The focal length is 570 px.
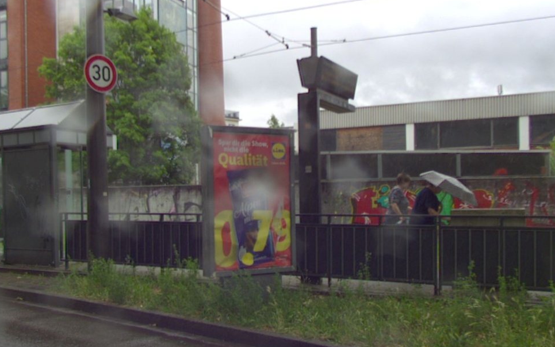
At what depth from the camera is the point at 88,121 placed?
435 inches

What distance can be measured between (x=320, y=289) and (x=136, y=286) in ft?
8.38

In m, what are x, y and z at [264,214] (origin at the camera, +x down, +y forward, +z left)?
(0.52, 7.44, 0.19)

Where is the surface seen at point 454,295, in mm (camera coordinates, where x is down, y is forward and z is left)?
(1457, 7203, -2142)

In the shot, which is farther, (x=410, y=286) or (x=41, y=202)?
(x=41, y=202)

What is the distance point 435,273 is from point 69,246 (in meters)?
6.21

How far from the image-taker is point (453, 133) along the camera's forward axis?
2317 centimetres

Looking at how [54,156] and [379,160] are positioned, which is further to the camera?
[379,160]

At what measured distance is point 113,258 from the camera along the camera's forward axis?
944 centimetres

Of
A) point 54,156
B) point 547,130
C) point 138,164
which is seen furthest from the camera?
point 138,164

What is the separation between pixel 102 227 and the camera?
859 inches

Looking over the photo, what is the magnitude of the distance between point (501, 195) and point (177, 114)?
20265 mm

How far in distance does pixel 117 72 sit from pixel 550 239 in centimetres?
667

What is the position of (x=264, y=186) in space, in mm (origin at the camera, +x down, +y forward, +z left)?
(164, 7472, 187)

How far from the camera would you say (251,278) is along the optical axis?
6.96 metres

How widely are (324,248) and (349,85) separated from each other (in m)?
2.72

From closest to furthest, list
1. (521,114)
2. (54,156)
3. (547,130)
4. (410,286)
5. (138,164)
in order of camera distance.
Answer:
(410,286)
(54,156)
(521,114)
(547,130)
(138,164)

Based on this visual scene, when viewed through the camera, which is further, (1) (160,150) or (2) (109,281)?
(1) (160,150)

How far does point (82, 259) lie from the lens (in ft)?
31.7

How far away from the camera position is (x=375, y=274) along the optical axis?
7.43m

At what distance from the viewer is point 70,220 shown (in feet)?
34.4

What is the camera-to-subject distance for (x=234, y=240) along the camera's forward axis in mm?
7191

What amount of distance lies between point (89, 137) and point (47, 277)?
2789 millimetres
